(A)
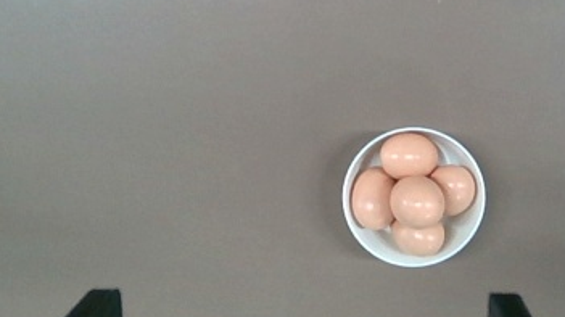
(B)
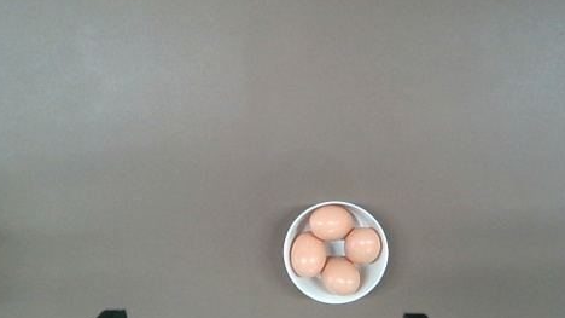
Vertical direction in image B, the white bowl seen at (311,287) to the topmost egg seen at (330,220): up.
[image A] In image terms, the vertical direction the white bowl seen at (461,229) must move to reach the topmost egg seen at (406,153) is up.
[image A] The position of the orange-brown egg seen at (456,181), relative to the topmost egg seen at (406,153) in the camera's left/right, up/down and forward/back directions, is 4.2 cm right, 2.3 cm down and 0.4 cm forward.
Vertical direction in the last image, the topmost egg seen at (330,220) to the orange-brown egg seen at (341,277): down.
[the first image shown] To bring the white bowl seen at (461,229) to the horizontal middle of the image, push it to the left.
